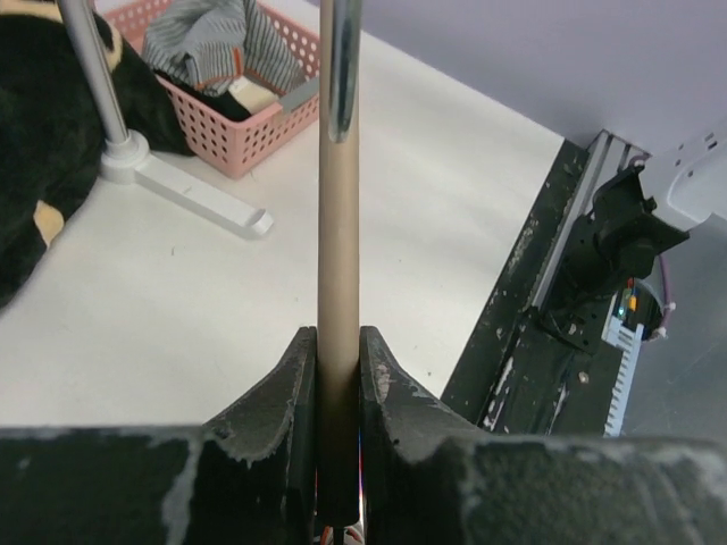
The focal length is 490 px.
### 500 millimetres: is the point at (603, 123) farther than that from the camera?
Yes.

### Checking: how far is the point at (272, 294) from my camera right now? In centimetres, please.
49.7 centimetres.

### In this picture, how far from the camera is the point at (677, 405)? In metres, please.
0.533 metres.

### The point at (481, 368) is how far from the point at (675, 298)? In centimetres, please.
29.4 centimetres.

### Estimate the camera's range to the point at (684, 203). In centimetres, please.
44.5 centimetres.

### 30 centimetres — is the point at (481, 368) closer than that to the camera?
No.

